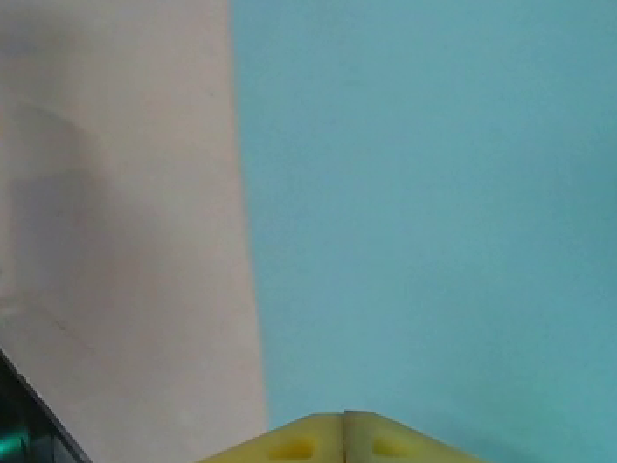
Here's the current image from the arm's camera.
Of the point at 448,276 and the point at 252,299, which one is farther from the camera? The point at 252,299.
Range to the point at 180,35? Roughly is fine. About 160mm.
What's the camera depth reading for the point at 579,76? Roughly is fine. About 89mm.
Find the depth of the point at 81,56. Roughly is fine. About 203mm.
